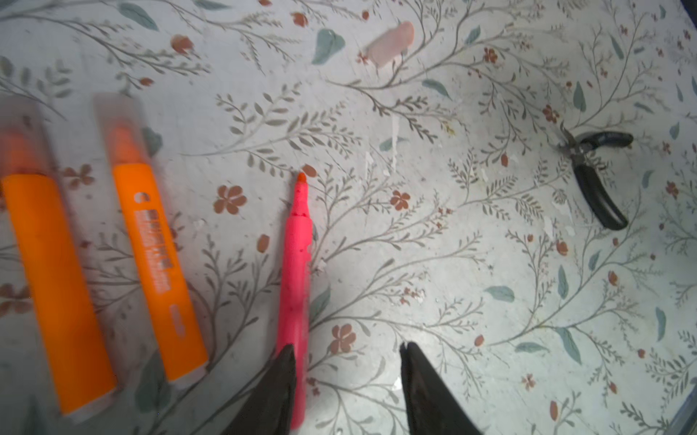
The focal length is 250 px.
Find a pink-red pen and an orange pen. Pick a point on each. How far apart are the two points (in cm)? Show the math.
Pink-red pen: pixel (294, 328), depth ≈ 12.0 cm
Orange pen: pixel (172, 316), depth ≈ 10.8 cm
Difference across the image ≈ 5.2 cm
Depth difference = 12.0 − 10.8 = 1.2 cm
Straight-line distance = √(difference across the image² + depth difference²) = √(5.2² + 1.2²) = 5.3 cm
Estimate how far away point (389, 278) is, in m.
0.151
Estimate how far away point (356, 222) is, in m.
0.152
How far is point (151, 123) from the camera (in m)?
0.132
